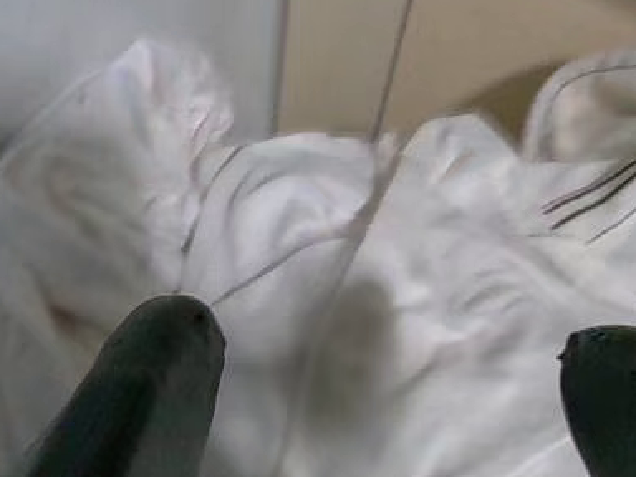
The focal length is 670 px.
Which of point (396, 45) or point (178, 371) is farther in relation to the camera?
point (396, 45)

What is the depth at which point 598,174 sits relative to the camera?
193 mm

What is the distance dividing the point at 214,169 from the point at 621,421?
0.149m

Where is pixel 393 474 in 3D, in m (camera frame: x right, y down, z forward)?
(0.017, 0.054, 0.149)

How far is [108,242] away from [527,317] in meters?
0.114

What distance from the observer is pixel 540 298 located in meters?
0.179

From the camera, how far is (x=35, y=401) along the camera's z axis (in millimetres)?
146

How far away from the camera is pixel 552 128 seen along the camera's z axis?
0.210 m

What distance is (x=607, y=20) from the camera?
0.710ft

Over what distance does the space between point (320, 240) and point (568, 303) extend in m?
0.070

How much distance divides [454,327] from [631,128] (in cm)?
8.7

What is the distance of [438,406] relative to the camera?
0.522 ft

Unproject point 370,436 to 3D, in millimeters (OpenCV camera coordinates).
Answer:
(12, 47, 153)

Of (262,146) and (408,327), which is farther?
(262,146)

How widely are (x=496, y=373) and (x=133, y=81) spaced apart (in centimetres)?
17.9

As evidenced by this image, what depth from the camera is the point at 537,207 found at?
194mm

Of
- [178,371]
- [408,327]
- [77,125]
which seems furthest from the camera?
[77,125]

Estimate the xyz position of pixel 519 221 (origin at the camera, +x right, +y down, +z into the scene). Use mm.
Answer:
(59, -5, 194)

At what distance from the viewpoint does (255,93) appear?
0.350 metres

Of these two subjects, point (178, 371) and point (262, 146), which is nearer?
point (178, 371)

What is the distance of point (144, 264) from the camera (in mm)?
176

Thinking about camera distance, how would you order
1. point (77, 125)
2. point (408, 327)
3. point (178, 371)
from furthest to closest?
point (77, 125) > point (408, 327) > point (178, 371)
